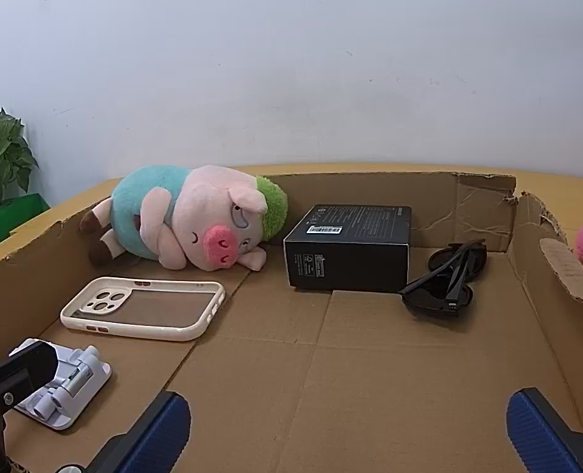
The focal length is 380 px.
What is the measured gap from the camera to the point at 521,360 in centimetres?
20.9

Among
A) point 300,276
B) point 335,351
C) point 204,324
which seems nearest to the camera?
point 335,351

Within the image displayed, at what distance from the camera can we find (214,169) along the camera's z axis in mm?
375

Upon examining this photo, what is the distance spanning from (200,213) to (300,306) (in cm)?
12.1

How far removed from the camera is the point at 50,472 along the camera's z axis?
159 millimetres

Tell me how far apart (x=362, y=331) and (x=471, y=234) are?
0.185 meters

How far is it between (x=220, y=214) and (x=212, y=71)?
2.216 ft

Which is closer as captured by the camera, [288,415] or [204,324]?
[288,415]

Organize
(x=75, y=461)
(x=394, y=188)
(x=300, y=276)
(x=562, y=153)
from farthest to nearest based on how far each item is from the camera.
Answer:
(x=562, y=153) → (x=394, y=188) → (x=300, y=276) → (x=75, y=461)

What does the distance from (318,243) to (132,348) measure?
0.557ft

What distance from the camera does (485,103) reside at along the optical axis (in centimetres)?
74.6

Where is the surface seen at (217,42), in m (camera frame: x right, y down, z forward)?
(-0.191, -0.474, 0.845)

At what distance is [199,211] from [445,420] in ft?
0.847

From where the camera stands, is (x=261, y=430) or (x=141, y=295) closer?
(x=261, y=430)

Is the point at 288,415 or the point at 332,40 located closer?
the point at 288,415

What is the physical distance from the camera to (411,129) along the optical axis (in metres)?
0.817

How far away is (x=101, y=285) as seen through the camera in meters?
0.358

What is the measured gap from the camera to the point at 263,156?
92.8 cm

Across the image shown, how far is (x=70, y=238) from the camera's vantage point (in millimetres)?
346

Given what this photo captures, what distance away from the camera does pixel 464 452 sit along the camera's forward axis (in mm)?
156

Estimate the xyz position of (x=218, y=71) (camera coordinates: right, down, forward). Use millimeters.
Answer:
(-187, -406, 872)

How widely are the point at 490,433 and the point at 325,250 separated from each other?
7.36 inches

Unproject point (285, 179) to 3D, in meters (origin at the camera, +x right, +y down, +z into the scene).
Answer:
(-0.007, -0.062, 0.411)
